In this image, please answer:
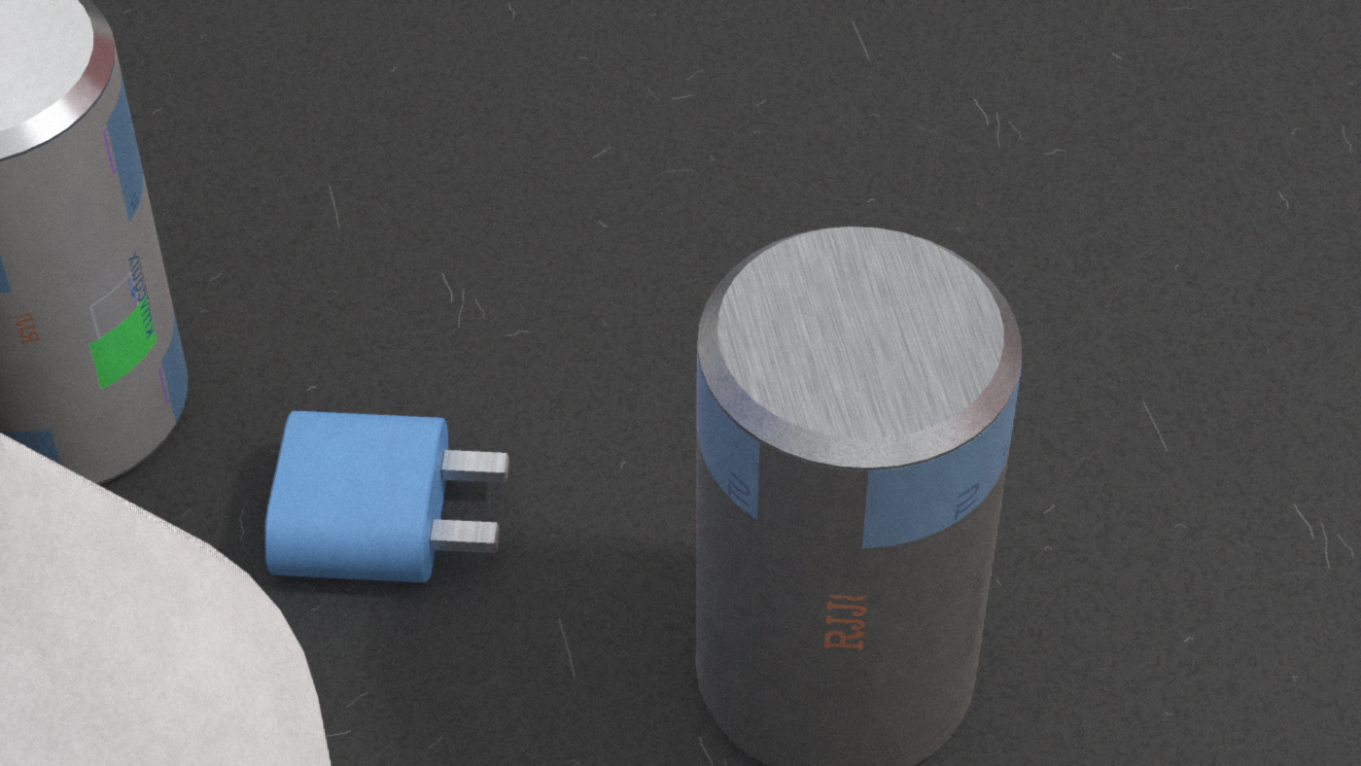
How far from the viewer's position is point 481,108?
2.444 ft

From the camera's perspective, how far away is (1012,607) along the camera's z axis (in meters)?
0.63

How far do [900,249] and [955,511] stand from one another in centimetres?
5.6

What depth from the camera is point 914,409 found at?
1.669ft

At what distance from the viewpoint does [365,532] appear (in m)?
0.62

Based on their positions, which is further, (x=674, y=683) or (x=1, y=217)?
(x=674, y=683)

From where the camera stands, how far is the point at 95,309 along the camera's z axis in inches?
23.94

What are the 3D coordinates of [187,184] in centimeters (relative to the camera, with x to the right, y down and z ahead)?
(-13.8, -5.6, 72.5)

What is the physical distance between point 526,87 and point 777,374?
0.26m

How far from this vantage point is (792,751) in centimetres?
58.4

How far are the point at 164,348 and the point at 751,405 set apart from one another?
19.5cm

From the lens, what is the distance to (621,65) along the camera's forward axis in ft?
2.48

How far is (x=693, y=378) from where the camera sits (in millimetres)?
676

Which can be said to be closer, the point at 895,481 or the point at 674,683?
the point at 895,481

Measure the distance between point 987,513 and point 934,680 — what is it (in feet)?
0.17

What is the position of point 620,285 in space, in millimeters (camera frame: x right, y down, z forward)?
(-16, -26, 699)

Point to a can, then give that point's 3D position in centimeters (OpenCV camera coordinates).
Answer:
[849,494], at (3.3, 2.2, 51.1)

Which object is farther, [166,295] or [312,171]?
[312,171]
